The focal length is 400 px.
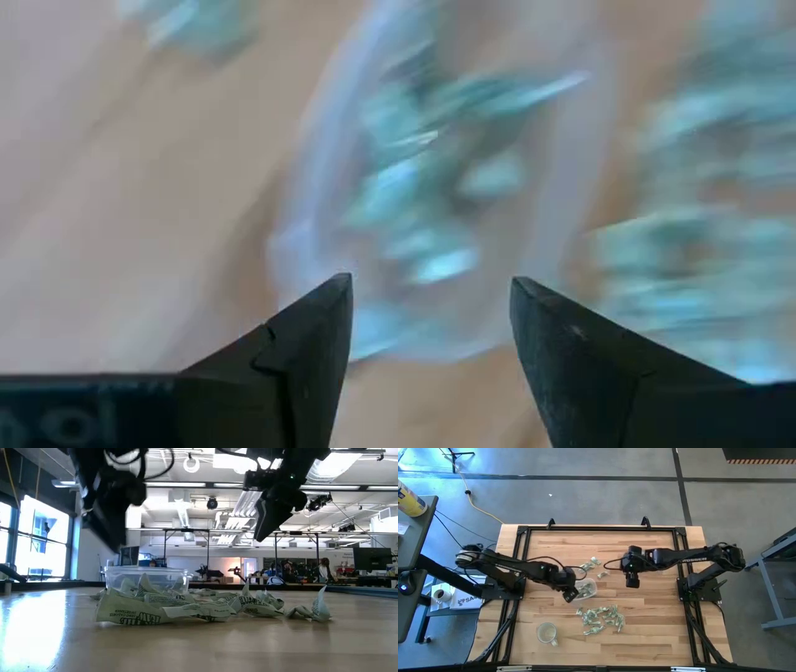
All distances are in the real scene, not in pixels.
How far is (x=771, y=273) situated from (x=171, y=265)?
12.19 inches

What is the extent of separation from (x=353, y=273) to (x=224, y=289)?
5.8cm

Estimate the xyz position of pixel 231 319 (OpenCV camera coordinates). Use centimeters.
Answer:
(-7.5, 4.1, 17.9)

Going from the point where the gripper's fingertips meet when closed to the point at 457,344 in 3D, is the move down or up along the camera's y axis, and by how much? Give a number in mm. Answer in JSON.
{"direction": "down", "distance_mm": 38}

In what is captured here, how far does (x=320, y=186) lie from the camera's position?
184 millimetres

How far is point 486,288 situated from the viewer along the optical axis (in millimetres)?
200

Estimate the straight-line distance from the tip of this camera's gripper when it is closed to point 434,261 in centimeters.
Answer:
8.5

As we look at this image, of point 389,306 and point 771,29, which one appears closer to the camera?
point 389,306

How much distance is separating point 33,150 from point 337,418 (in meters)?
0.173

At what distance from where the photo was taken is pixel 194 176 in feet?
0.574

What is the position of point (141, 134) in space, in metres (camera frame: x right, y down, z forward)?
(-0.111, -0.040, 0.171)

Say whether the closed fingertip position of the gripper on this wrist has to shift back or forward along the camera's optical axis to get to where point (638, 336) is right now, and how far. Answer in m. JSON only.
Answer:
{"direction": "back", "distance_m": 0.036}

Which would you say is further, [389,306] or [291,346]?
[389,306]

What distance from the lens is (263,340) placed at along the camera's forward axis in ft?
0.228

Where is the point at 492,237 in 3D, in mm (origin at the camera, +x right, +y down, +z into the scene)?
(45, 4, 200)

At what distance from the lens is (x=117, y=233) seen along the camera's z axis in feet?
0.559

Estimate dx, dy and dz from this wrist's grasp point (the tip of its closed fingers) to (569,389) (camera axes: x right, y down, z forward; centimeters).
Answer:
(2.3, 1.3, -3.0)

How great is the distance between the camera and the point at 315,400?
0.075 meters

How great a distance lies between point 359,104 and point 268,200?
0.197 ft

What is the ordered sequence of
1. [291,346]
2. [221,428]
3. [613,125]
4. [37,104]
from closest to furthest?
[221,428], [291,346], [37,104], [613,125]

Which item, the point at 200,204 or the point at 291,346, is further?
the point at 200,204

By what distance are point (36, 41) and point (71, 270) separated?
9.5 centimetres

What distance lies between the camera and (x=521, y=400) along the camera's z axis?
0.205 m

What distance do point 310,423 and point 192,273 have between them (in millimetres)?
128

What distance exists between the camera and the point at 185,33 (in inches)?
6.79

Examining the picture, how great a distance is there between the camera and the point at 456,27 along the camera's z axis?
0.635 ft

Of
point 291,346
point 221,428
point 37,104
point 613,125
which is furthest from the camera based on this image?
point 613,125
